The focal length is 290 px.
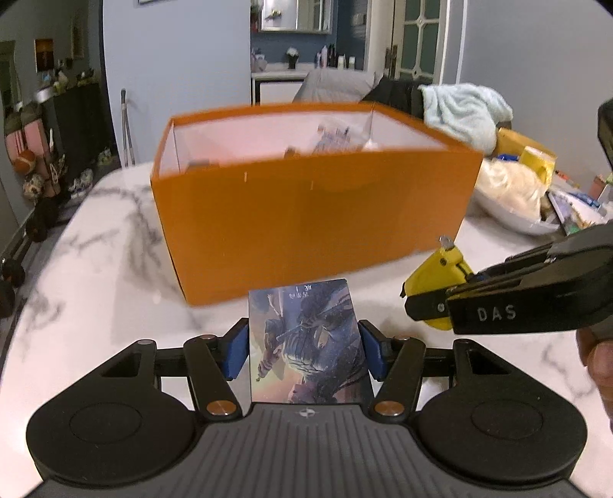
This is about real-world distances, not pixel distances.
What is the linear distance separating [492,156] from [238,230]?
723 millimetres

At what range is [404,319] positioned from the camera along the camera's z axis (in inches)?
8.81

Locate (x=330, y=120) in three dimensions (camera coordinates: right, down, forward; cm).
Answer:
(3.2, -19.4, 37.6)

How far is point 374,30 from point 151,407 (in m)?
2.141

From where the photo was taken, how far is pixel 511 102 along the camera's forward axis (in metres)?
0.770

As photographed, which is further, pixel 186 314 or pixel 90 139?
pixel 90 139

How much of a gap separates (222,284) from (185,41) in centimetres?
174.1

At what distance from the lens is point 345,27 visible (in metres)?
1.723

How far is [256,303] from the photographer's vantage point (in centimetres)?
14.4

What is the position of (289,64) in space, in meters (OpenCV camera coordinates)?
(-0.151, -1.559, 1.933)

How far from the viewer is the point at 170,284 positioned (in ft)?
0.796

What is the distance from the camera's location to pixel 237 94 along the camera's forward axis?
5.085ft

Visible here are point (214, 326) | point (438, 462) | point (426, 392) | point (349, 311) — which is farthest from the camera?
point (214, 326)

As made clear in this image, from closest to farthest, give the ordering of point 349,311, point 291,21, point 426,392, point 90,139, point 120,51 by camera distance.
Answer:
point 349,311
point 426,392
point 120,51
point 291,21
point 90,139

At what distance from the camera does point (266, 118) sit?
0.343 m

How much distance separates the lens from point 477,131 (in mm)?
584

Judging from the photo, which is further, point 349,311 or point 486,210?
point 486,210

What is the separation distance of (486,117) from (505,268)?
2.223 ft

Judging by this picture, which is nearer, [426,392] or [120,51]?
[426,392]

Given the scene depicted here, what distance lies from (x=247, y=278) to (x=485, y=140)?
689 mm

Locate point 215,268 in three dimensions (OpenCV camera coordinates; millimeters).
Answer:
(-68, 8, 204)

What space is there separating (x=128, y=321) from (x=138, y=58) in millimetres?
1763

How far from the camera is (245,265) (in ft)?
0.698
